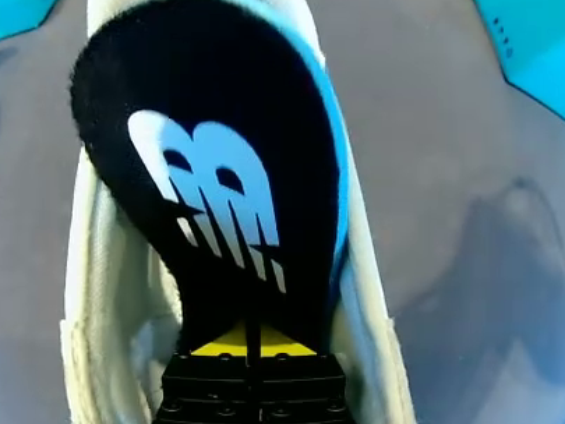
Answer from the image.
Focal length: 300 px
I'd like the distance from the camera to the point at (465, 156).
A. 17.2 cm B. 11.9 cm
A. 17.2 cm
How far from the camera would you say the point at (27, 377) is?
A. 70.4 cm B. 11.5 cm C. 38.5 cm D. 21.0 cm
B. 11.5 cm
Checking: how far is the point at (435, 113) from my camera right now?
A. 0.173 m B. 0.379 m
A. 0.173 m
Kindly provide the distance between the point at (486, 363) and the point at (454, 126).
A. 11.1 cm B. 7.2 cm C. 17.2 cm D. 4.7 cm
C. 17.2 cm
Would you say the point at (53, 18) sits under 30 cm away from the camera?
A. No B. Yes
B. Yes
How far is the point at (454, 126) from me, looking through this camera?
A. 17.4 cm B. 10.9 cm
A. 17.4 cm
